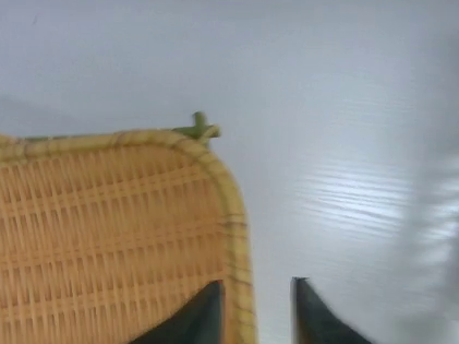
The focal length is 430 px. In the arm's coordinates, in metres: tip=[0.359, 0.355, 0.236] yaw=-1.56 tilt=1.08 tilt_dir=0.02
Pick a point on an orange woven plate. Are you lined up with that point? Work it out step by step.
Orange woven plate: at (65, 245)
Spot straight below the gripper: (273, 308)
Gap right in the picture: about -0.118 m
Gap up in the picture: about 0.034 m
Picture right, in the arm's axes = (cos(yaw), sin(yaw)) = (cos(-1.56), sin(-1.56)) = (0.011, -1.000)
Picture up, in the arm's axes = (-sin(yaw), cos(yaw)) = (1.000, 0.011)
Move = gap right * picture right + gap up * picture up = -0.118 * (0.011, -1.000) + 0.034 * (1.000, 0.011) = (0.033, 0.118) m
New position = tip + move = (0.359, 0.355) + (0.033, 0.118) = (0.392, 0.473) m
Distance to move = sqrt(0.033^2 + 0.118^2) = 0.123 m
Lined up (within 0.02 m)? 0.123 >= 0.02, so no
